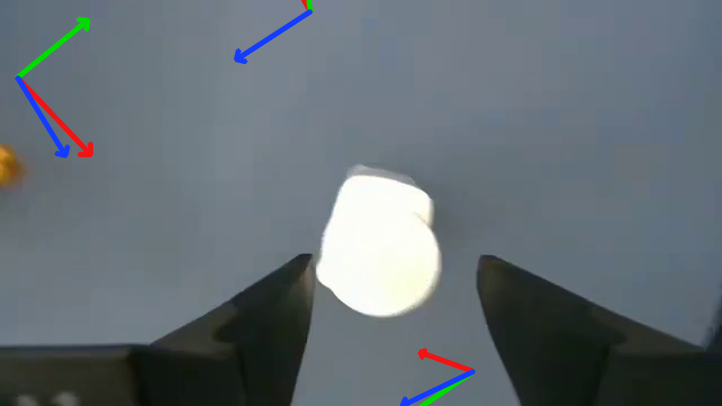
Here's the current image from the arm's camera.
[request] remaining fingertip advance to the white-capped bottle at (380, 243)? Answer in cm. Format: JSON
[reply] {"estimate_cm": 1}
